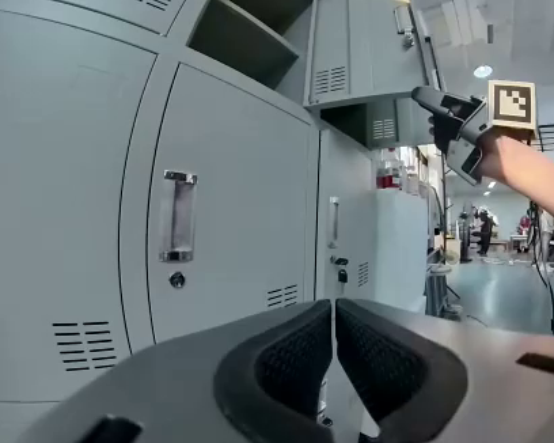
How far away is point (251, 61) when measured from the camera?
45.9 cm

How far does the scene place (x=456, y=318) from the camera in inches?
54.27

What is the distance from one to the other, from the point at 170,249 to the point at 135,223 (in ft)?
0.17

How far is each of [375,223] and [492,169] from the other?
414 millimetres

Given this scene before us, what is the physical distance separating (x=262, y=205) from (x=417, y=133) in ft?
1.64

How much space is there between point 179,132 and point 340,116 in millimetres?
580

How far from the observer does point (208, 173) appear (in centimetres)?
27.6

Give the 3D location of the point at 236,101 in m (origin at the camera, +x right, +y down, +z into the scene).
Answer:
(-0.068, -0.181, 0.290)

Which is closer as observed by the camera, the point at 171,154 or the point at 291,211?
the point at 171,154

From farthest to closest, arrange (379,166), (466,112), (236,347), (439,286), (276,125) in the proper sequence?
1. (439,286)
2. (379,166)
3. (276,125)
4. (466,112)
5. (236,347)

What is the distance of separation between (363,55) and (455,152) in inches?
11.05

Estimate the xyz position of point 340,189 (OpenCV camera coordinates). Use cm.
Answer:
(14.6, -7.4, 45.7)

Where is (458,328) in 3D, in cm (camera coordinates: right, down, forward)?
(6.4, 4.2, 5.3)

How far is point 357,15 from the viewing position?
12.58 inches

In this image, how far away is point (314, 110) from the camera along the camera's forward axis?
391 mm

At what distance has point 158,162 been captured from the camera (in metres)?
0.23

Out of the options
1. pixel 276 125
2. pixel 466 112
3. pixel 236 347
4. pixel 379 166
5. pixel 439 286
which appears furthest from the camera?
pixel 439 286

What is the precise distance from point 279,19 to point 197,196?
0.63 meters

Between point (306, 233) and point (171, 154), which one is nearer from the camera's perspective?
point (171, 154)

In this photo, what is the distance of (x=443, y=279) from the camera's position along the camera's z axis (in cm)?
147.7

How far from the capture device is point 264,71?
492 millimetres

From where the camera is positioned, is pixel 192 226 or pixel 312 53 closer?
pixel 192 226

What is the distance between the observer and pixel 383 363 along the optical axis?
66 mm
